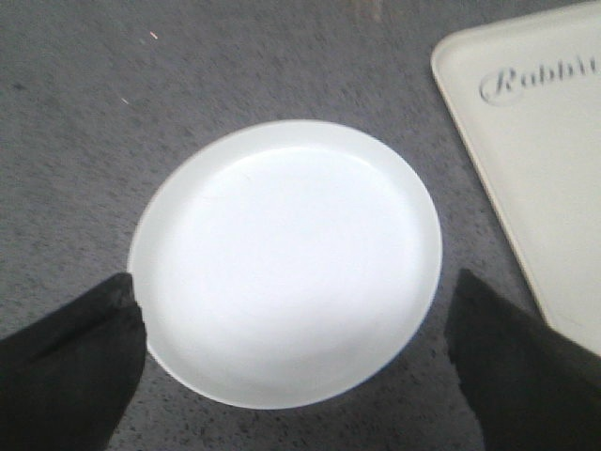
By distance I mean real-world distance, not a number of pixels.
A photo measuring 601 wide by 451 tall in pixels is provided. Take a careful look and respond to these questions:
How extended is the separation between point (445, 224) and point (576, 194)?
0.076 m

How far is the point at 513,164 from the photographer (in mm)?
290

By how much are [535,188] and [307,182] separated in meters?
0.141

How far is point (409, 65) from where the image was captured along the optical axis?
353 millimetres

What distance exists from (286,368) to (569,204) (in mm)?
187

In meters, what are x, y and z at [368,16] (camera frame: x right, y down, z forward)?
(0.057, -0.159, 0.392)

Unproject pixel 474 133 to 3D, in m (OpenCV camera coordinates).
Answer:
(0.115, -0.047, 0.306)

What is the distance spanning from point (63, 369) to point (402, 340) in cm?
19.1

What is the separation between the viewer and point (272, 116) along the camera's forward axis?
0.348 metres

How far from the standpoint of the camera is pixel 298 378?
24.2 cm

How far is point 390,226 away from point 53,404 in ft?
0.756

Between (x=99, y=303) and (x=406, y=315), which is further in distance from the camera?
(x=406, y=315)

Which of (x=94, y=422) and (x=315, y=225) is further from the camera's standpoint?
(x=315, y=225)

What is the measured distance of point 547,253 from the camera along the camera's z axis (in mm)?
259

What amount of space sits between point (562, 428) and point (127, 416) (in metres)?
0.237

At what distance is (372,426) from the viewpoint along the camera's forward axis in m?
0.231

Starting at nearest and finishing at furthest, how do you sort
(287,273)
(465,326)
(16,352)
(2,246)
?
(16,352), (465,326), (287,273), (2,246)

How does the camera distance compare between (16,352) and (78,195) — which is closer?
(16,352)

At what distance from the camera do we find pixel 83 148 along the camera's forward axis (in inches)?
14.05

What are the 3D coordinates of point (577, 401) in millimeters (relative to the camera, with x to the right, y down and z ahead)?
(42, 30, 71)

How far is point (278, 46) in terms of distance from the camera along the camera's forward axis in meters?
0.387

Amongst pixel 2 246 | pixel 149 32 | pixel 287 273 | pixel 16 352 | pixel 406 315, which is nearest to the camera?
pixel 16 352

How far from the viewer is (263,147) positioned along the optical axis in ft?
1.053
